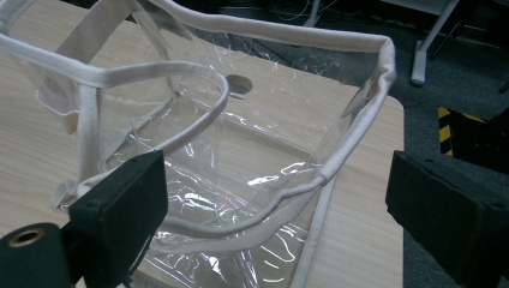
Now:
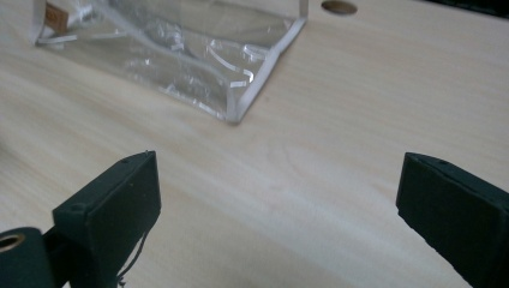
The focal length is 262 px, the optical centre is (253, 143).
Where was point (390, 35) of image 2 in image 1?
[276, 115]
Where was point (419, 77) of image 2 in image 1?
[291, 162]
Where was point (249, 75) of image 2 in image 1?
hidden
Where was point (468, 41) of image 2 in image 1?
[340, 116]
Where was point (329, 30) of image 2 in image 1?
[222, 114]
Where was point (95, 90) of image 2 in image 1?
out of view
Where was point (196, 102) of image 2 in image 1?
hidden
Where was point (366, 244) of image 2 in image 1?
out of view
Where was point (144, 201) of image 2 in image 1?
on the gripper
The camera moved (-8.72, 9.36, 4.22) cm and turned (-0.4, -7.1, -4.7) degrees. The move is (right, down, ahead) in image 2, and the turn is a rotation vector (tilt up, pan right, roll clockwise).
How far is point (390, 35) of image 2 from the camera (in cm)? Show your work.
Same point in image 1: (276, 115)
Lens distortion: small
With the camera's turn undone = (276, 115) rotated by (0.4, 7.1, 4.7) degrees = (312, 116)
Disparity in y = 116 - 35 = 81 px
Pixels from centre = 116 - 143 = -27 px
Depth = (focal length * move down - pixels from centre * move ahead) / disparity = (262 * 9.36 - (-27) * 4.22) / 81 = (2452.32 - (-113.94)) / 81 = 2566.26 / 81 = 31.7 cm
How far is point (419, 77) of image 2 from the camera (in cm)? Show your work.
Same point in image 1: (291, 162)
Lens distortion: small
With the camera's turn undone = (291, 162) rotated by (0.4, 7.1, 4.7) degrees = (323, 165)
Disparity in x = 323 - 419 = -96 px
Pixels from centre = 323 - 253 = 70 px
Depth = (focal length * move right - pixels from centre * move ahead) / disparity = (262 * (-8.72) - 70 * 4.22) / (-96) = (-2284.64 - 295.4) / (-96) = -2580.04 / (-96) = 26.9 cm
